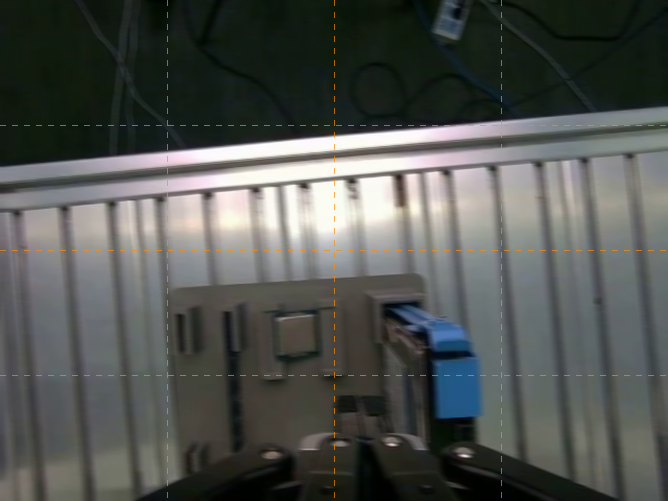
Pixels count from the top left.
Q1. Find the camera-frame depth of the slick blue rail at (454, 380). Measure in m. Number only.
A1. 0.184

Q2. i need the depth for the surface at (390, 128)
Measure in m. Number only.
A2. 1.196

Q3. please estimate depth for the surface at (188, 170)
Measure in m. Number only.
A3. 0.350

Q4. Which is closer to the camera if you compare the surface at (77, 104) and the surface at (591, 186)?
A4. surface at (591, 186)

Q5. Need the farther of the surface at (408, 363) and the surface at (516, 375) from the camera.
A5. surface at (516, 375)

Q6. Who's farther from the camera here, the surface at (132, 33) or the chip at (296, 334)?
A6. surface at (132, 33)

